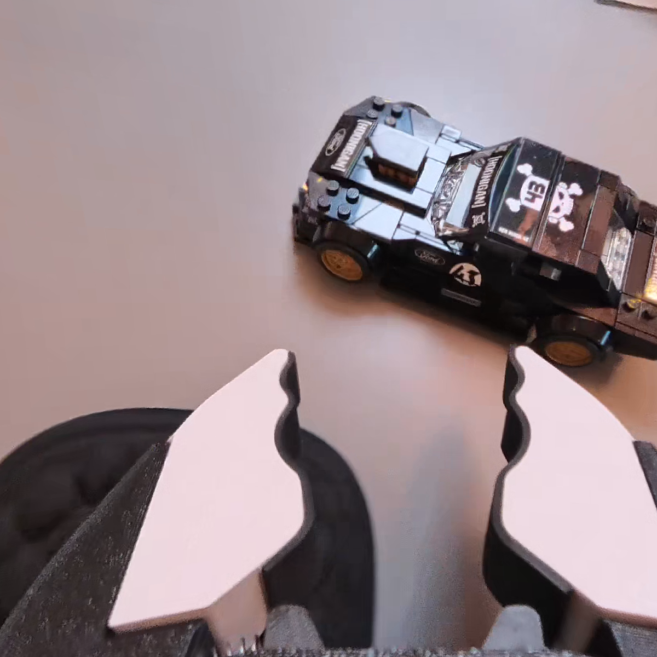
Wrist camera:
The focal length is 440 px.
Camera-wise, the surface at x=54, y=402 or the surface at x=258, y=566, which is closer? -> The surface at x=258, y=566.
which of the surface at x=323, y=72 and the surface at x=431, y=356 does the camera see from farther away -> The surface at x=323, y=72.
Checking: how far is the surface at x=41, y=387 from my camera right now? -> 17.7 centimeters.
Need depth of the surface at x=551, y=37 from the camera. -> 25.9 centimeters.
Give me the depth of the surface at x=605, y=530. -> 6.2 centimeters.
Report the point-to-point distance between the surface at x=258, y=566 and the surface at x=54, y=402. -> 13.9 centimeters.
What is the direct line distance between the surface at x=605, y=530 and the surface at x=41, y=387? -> 18.6 centimeters.
